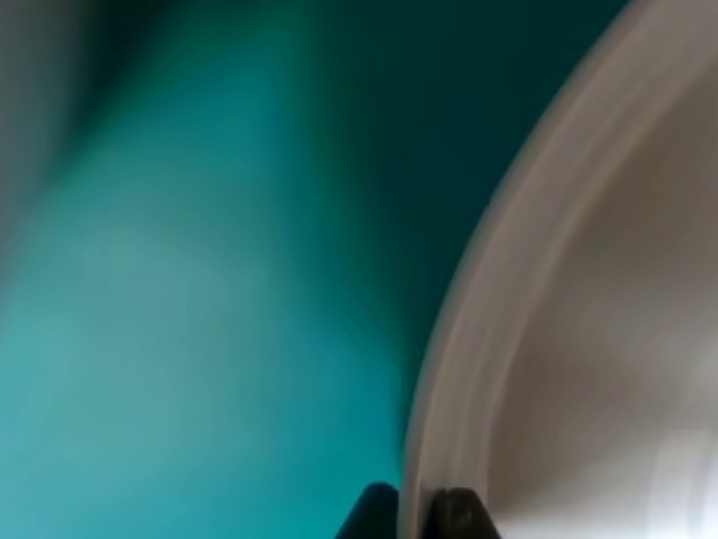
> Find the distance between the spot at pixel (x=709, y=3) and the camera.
69 mm.
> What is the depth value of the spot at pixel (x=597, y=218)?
78 mm.
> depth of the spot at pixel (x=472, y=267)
83 mm.
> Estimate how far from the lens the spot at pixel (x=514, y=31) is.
72 mm.
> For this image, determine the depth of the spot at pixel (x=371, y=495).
89 mm.
